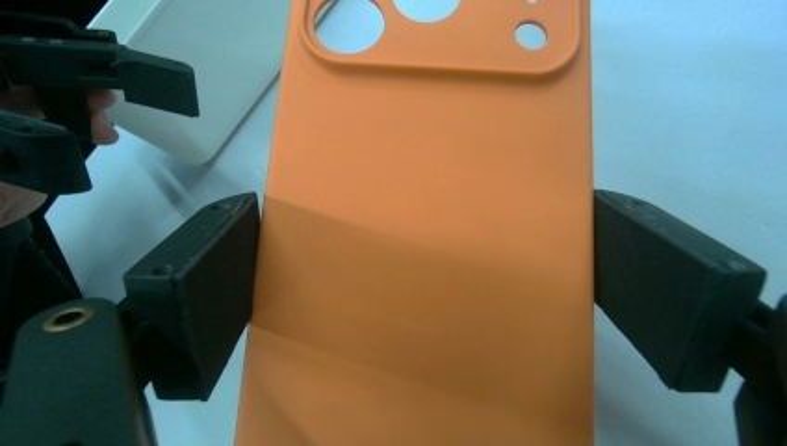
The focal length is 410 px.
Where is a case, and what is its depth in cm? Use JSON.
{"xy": [427, 140], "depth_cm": 8.5}
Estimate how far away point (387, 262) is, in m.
0.08
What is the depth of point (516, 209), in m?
0.08
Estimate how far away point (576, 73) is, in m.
0.09
